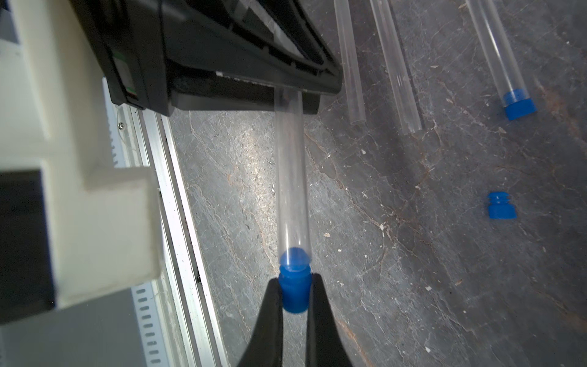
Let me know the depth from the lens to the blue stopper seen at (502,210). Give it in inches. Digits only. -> 6.5
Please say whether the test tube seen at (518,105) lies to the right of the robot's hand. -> Yes
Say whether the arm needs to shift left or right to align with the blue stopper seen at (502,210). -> right
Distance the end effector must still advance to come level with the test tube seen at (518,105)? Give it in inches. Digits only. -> 4.3
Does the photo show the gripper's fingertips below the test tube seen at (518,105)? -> Yes
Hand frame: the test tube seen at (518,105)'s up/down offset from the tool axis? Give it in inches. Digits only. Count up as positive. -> 2.5
